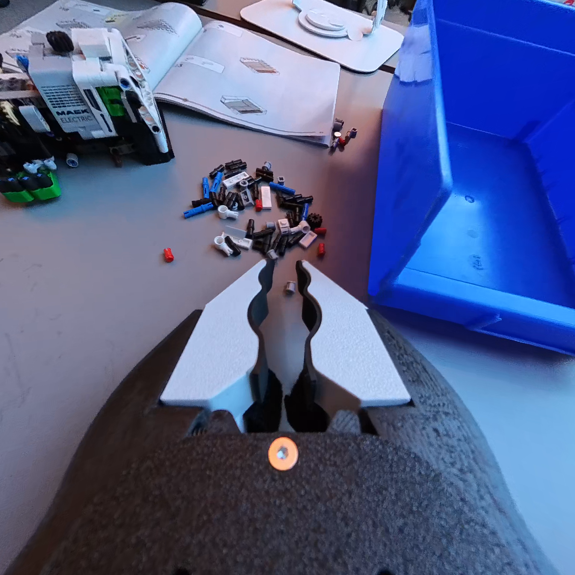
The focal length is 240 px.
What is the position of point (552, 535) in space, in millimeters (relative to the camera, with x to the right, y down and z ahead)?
(145, 136, 132)

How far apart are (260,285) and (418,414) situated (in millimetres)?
73

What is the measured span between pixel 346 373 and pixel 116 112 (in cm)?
23.6

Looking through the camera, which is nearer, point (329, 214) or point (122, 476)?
point (122, 476)

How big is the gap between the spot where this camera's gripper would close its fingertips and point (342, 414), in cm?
10.5

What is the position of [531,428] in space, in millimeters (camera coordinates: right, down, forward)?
(157, 91, 155)

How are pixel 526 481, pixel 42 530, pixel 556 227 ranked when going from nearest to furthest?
pixel 42 530 → pixel 526 481 → pixel 556 227

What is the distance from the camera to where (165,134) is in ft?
0.731

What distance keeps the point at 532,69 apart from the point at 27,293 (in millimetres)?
482

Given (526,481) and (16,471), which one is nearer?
(16,471)

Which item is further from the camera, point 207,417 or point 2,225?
point 2,225

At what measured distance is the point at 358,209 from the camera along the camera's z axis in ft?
0.725

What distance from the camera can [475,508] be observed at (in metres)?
0.045

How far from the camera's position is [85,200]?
191mm

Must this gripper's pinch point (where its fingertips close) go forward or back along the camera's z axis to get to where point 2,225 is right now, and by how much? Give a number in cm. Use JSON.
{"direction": "forward", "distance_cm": 2.2}

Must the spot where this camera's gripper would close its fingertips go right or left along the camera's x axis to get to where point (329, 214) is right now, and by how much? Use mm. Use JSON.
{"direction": "right", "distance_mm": 38}

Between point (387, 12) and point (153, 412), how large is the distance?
363.5cm

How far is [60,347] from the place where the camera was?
14.5 cm

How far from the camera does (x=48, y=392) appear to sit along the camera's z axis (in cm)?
13.4

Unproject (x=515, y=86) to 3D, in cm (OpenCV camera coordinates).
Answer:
(24.4, -21.5, 25.8)

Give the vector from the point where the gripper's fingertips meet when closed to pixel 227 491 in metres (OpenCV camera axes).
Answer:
(-0.010, 0.053, -0.108)

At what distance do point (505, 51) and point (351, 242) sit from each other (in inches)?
10.11

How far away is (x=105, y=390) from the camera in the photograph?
0.452 ft

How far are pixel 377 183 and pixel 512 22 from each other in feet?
0.624

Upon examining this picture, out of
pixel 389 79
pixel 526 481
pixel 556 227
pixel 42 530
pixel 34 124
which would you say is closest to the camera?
pixel 42 530

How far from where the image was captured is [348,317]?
0.091 metres

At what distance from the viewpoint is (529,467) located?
14.5 cm
